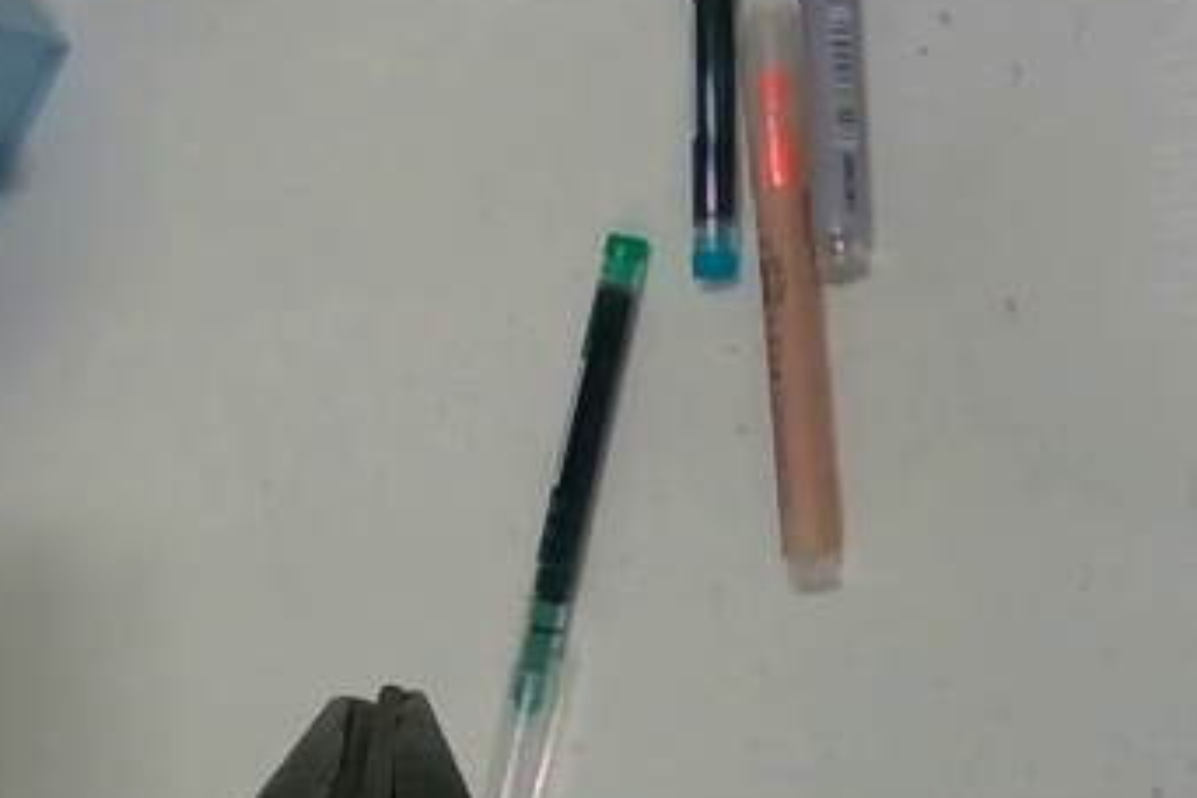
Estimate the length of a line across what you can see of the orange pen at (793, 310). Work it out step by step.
Actual size ~ 12.1 cm
Edge pixels: (768, 9), (817, 591)
Size in pixels = sqrt((817 - 768)**2 + (591 - 9)**2) = 584 px
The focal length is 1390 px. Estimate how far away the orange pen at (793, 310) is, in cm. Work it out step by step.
Distance = focal length * actual size / size in pixels = 1390 * 12.1 / 584 = 28.8 cm
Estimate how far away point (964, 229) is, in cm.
26.4
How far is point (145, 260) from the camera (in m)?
0.424
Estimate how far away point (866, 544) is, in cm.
27.7
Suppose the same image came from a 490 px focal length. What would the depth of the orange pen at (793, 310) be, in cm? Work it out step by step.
Distance = focal length * actual size / size in pixels = 490 * 12.1 / 584 = 10.2 cm
